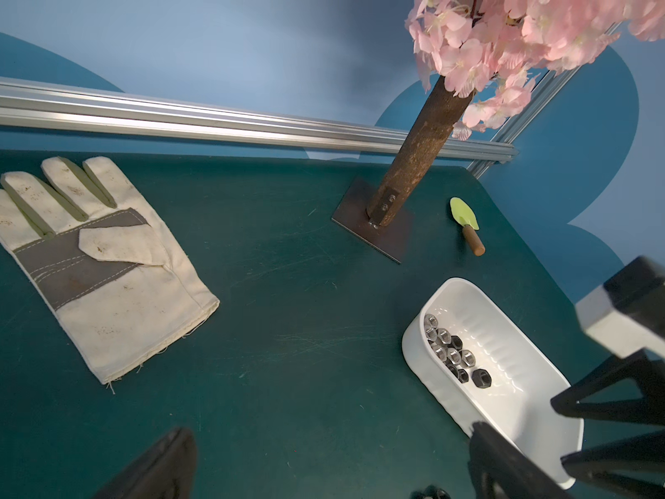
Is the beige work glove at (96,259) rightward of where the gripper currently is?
No.
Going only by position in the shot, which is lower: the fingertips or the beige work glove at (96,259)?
The fingertips are lower in the shot.
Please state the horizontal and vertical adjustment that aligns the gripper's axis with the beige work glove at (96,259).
It's 9.7 inches left and 1.5 inches down in the gripper's frame.
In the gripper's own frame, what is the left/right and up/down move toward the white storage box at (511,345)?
Move 10.7 inches right and 8.0 inches down.
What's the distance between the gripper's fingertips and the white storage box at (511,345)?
17.0 inches away.
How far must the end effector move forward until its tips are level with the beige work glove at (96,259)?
8.0 inches more.
